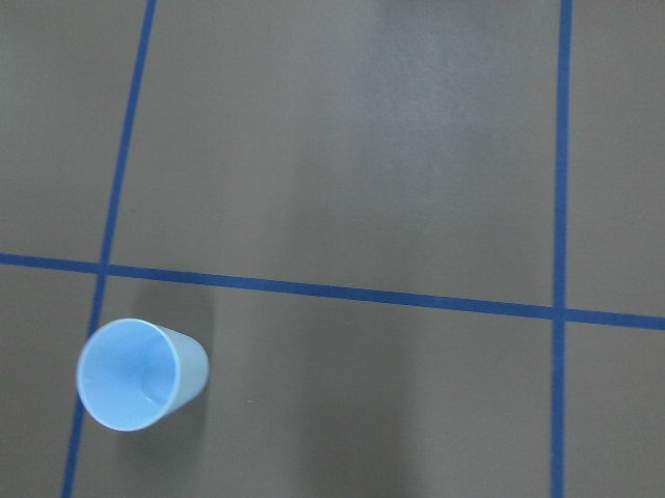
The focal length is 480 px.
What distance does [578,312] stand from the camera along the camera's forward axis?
0.386m

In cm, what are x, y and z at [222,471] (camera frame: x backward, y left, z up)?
(-40.1, 9.2, -18.8)

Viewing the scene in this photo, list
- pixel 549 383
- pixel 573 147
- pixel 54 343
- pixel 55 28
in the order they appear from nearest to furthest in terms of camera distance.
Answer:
pixel 549 383 → pixel 573 147 → pixel 54 343 → pixel 55 28

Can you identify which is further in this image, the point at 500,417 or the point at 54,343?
the point at 54,343

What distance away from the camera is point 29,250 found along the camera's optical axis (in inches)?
18.06

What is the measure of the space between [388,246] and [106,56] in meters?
0.344

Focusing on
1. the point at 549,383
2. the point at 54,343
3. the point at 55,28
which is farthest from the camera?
the point at 55,28

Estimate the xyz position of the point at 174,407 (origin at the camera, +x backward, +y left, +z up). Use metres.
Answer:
(-0.347, 0.115, -0.116)

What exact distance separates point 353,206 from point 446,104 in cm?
12.4

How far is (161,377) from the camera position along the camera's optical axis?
1.351ft

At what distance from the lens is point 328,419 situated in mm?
396

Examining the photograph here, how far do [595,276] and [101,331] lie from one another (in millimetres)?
386

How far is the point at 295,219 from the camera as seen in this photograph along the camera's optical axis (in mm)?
429

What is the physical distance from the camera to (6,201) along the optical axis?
0.471 m

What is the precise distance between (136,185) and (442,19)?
0.326 meters

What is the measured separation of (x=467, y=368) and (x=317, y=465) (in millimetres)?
145

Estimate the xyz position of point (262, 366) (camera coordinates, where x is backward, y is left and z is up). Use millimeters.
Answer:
(-411, 60, -103)

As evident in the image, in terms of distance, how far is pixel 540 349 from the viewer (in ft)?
1.262

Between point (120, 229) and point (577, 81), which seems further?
point (120, 229)

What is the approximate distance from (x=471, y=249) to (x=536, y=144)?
108 mm

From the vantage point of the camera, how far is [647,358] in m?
0.373

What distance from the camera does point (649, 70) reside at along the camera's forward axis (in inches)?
16.17
